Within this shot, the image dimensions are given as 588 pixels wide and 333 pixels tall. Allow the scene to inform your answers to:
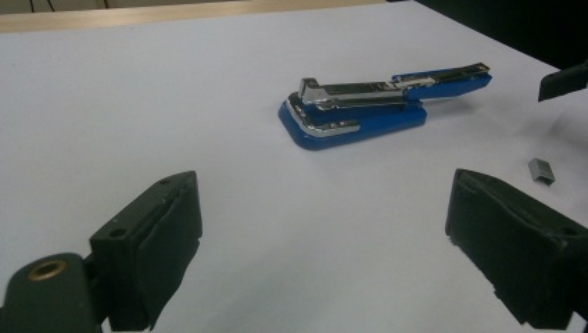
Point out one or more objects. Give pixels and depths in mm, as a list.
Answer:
- stapler (361, 104): 245 mm

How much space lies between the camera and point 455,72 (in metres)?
0.29

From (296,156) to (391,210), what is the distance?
78 mm

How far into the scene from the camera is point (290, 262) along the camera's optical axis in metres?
0.17

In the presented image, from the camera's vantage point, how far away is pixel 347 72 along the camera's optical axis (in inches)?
13.05

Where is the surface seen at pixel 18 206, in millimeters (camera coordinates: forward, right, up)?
(162, -149, -21)

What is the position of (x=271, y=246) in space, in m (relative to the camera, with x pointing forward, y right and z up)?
(0.171, -0.013, -0.045)

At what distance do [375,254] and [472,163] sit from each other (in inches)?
5.54

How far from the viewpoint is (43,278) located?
58mm

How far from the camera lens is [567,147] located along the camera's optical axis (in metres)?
0.30

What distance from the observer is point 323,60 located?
34.2 centimetres

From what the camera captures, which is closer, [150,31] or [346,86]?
[346,86]

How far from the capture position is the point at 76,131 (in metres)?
0.21

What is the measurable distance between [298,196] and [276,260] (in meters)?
0.05

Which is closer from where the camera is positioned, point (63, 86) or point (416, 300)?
point (416, 300)

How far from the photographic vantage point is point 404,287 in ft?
0.55

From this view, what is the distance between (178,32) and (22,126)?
7.24 inches

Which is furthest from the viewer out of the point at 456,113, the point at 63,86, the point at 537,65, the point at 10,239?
the point at 537,65
